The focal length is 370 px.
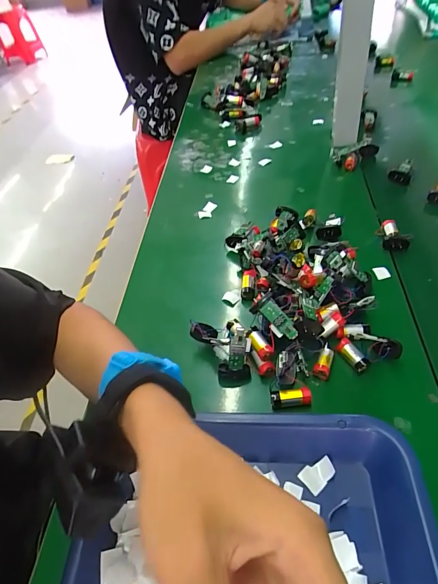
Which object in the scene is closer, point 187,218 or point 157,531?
point 157,531

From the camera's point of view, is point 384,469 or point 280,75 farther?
point 280,75

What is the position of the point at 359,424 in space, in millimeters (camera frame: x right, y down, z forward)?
(116, 109, 297)

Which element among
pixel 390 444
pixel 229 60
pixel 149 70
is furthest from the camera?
pixel 149 70

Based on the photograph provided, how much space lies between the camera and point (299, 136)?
71.8 cm

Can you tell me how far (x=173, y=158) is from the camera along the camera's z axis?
689mm

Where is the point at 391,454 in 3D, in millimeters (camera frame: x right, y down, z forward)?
(137, 129, 286)

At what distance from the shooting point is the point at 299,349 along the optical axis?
1.181 feet

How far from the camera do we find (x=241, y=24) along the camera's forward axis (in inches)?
41.48

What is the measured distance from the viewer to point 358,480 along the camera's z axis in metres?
0.292

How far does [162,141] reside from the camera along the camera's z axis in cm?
132.8

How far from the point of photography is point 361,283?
0.426 m

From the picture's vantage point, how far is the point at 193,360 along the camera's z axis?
1.373 feet

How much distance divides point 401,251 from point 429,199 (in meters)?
0.128

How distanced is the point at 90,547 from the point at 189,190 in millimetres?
498

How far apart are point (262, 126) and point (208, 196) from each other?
26.7 cm

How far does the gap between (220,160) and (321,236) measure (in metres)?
0.273

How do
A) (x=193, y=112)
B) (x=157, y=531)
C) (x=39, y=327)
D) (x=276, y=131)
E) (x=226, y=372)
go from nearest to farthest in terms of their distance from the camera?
1. (x=157, y=531)
2. (x=39, y=327)
3. (x=226, y=372)
4. (x=276, y=131)
5. (x=193, y=112)

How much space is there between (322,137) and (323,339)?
0.489m

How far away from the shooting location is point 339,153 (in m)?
0.623

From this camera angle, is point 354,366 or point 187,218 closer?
point 354,366

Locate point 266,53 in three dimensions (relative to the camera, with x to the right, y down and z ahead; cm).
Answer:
(13.9, -68.7, 106.5)

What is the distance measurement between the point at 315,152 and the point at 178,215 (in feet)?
0.979
